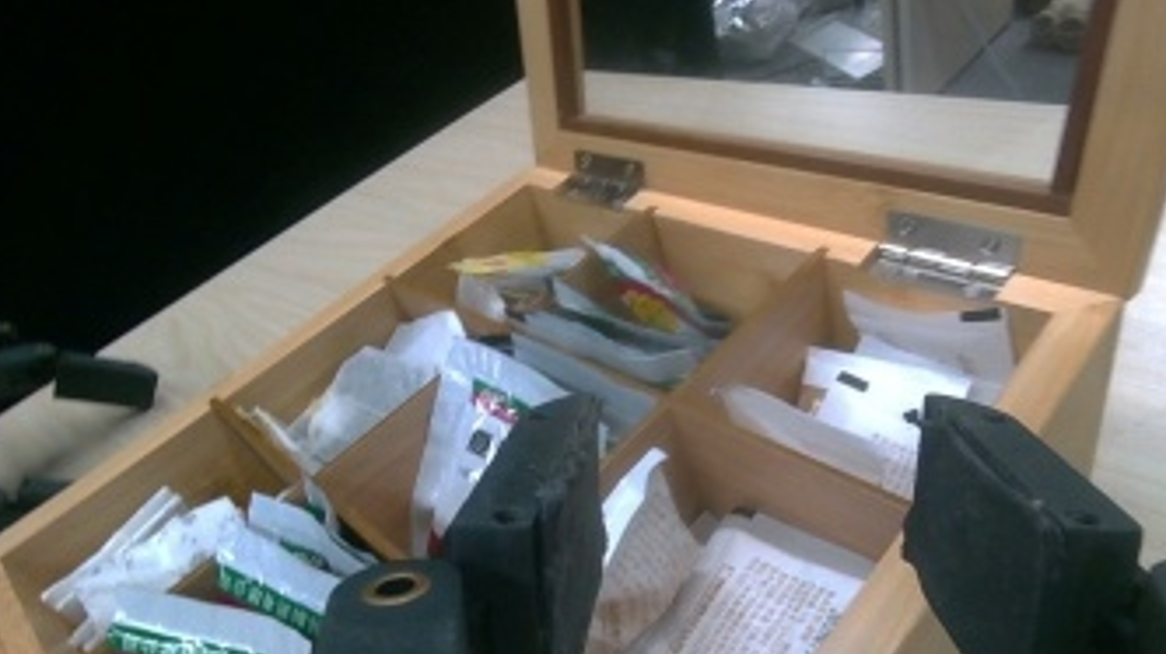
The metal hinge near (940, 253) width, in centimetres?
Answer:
1.8 centimetres
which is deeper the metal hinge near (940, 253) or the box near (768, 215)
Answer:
The box
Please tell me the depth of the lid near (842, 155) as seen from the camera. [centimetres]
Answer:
22.9 centimetres
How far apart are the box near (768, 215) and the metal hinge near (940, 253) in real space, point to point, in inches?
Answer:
2.3 inches
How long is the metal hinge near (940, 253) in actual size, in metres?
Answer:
0.037 metres
